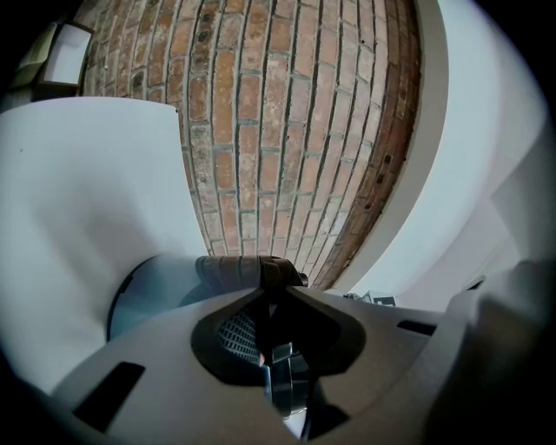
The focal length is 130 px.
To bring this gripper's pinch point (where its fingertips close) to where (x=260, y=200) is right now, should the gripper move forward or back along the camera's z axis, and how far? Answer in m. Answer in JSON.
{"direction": "forward", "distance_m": 0.274}

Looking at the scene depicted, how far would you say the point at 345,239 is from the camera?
553 mm

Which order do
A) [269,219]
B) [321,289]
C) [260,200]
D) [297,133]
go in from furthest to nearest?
[321,289]
[269,219]
[260,200]
[297,133]

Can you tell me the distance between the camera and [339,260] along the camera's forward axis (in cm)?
64.6

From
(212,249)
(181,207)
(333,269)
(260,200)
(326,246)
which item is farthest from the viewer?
(333,269)

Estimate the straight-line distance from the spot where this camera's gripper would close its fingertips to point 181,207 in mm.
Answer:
285

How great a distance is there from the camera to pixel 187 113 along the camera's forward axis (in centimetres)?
22.0

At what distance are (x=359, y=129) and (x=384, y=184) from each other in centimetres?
24.5

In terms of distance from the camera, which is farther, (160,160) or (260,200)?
(260,200)

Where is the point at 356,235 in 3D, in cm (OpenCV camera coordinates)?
(37.6, 6.2, 54.8)

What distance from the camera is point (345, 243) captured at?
22.45 inches

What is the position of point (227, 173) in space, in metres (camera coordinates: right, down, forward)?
(-0.126, -0.128, 0.324)

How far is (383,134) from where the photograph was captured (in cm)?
30.1

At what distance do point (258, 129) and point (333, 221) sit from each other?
0.40 m

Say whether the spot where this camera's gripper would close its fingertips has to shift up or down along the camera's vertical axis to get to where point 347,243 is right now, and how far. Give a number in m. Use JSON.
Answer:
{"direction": "down", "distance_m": 0.052}

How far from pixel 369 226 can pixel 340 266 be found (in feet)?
0.95

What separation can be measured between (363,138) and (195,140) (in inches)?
18.27

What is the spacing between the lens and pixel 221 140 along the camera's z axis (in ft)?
0.90

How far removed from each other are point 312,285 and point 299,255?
352 millimetres

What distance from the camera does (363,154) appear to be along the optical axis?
33.8 centimetres

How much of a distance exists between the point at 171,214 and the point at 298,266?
0.56 m

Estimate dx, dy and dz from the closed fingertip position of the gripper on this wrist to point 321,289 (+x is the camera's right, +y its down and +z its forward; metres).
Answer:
(0.324, 0.431, 0.732)

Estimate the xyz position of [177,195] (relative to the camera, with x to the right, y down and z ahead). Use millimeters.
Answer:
(-213, -58, 247)

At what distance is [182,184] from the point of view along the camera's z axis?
0.884 ft

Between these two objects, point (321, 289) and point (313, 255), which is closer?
point (313, 255)

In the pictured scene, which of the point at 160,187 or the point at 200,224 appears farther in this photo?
the point at 200,224

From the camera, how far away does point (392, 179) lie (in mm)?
399
